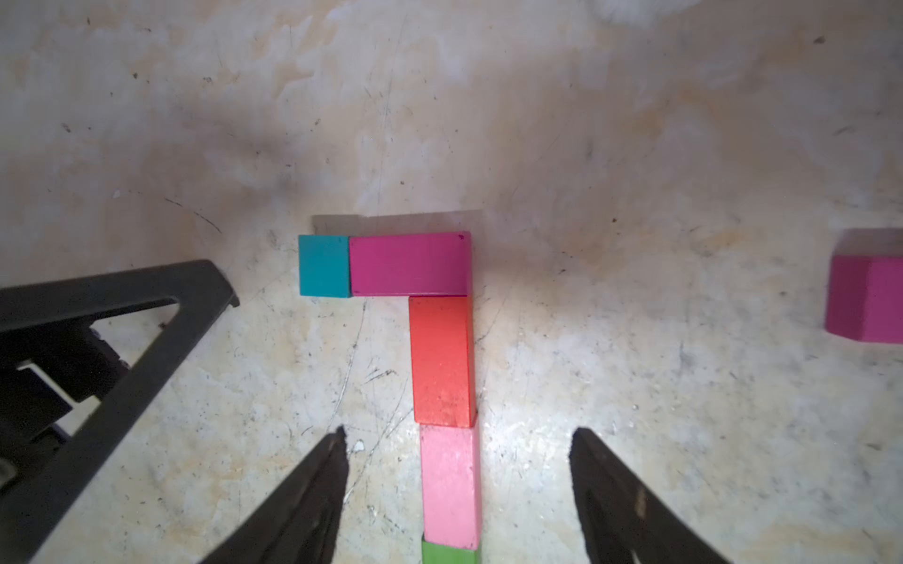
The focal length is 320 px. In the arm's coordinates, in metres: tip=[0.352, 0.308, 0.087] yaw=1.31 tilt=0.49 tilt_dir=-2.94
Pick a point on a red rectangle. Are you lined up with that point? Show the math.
Red rectangle: at (441, 359)
Where the gripper would land: (487, 376)
Gap right in the image ≈ -0.022 m
Gap up in the image ≈ 0.011 m
Image right, in the arm's axes = (cos(yaw), sin(yaw)) = (cos(1.31), sin(1.31)) = (0.258, 0.966)
Image up, in the arm's axes = (-sin(yaw), cos(yaw)) = (-0.966, 0.258)
Move = gap right × image right + gap up × image up = -0.022 × (0.258, 0.966) + 0.011 × (-0.966, 0.258) = (-0.016, -0.018) m
Goal = tip + move = (0.352, 0.308) + (-0.016, -0.018) = (0.336, 0.290) m
Distance to move = √((-0.016)² + (-0.018)²) = 0.024 m
Lined up (within 0.02 m)? 0.024 ≥ 0.02, so no
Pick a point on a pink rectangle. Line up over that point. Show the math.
Pink rectangle: at (450, 486)
Where the gripper would land: (487, 376)
Gap right in the image ≈ -0.017 m
Gap up in the image ≈ -0.053 m
Image right, in the arm's axes = (cos(yaw), sin(yaw)) = (cos(1.31), sin(1.31)) = (0.258, 0.966)
Image up, in the arm's axes = (-sin(yaw), cos(yaw)) = (-0.966, 0.258)
Move = gap right × image right + gap up × image up = -0.017 × (0.258, 0.966) + (-0.053) × (-0.966, 0.258) = (0.047, -0.030) m
Goal = tip + move = (0.352, 0.308) + (0.047, -0.030) = (0.399, 0.278) m
Distance to move = √(0.047² + (-0.030)²) = 0.056 m
Lined up before moving (within 0.02 m)? 0.056 ≥ 0.02, so no
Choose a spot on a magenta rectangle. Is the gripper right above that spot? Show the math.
Magenta rectangle: at (409, 262)
Where the gripper would land: (487, 376)
Gap right in the image ≈ -0.038 m
Gap up in the image ≈ 0.056 m
Image right, in the arm's axes = (cos(yaw), sin(yaw)) = (cos(1.31), sin(1.31)) = (0.258, 0.966)
Image up, in the arm's axes = (-sin(yaw), cos(yaw)) = (-0.966, 0.258)
Move = gap right × image right + gap up × image up = -0.038 × (0.258, 0.966) + 0.056 × (-0.966, 0.258) = (-0.064, -0.022) m
Goal = tip + move = (0.352, 0.308) + (-0.064, -0.022) = (0.288, 0.286) m
Distance to move = √((-0.064)² + (-0.022)²) = 0.068 m
Lined up (within 0.02 m)? 0.068 ≥ 0.02, so no
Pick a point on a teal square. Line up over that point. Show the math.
Teal square: at (323, 266)
Where the gripper would land: (487, 376)
Gap right in the image ≈ -0.087 m
Gap up in the image ≈ 0.053 m
Image right, in the arm's axes = (cos(yaw), sin(yaw)) = (cos(1.31), sin(1.31)) = (0.258, 0.966)
Image up, in the arm's axes = (-sin(yaw), cos(yaw)) = (-0.966, 0.258)
Move = gap right × image right + gap up × image up = -0.087 × (0.258, 0.966) + 0.053 × (-0.966, 0.258) = (-0.074, -0.070) m
Goal = tip + move = (0.352, 0.308) + (-0.074, -0.070) = (0.278, 0.238) m
Distance to move = √((-0.074)² + (-0.070)²) = 0.102 m
Lined up before moving (within 0.02 m)? 0.102 ≥ 0.02, so no
